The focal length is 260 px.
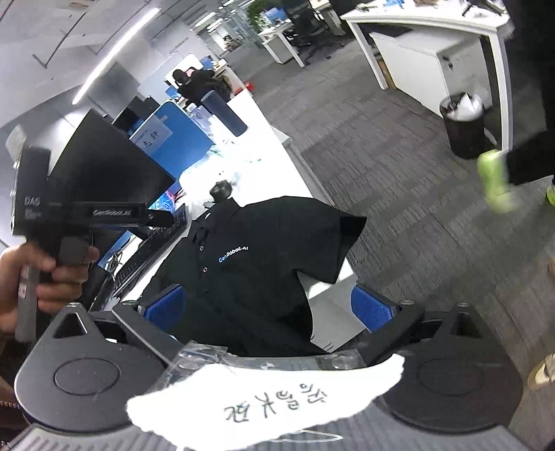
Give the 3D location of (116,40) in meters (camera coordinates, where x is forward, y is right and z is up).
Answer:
(3.509, -3.136, 3.842)

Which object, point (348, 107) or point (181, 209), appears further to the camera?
point (348, 107)

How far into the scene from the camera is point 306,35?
2.78 meters

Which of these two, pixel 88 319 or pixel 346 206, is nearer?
pixel 88 319

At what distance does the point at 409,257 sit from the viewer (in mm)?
1006

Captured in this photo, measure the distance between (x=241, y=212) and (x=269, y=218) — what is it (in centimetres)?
10.0

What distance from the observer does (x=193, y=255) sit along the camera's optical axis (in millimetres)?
594

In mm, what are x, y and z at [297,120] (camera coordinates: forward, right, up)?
(2280, 259, 1016)

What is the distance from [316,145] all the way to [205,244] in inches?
60.90

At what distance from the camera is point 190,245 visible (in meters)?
0.62

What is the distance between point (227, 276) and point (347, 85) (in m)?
2.37

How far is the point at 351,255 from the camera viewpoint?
1199 millimetres

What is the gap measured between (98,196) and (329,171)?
1.35 meters

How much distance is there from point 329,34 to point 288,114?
198.0cm

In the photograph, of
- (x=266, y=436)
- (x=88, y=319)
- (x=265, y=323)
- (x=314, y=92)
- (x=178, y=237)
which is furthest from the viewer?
(x=314, y=92)

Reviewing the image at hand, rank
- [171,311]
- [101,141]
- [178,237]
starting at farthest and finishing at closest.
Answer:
[178,237], [101,141], [171,311]

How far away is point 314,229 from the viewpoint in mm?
430

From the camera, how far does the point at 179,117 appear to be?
772 millimetres

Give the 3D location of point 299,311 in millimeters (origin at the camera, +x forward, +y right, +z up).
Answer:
(373, 45, -123)

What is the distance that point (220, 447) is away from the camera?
0.104 feet

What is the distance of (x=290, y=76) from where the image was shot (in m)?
3.18

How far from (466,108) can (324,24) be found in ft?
10.10
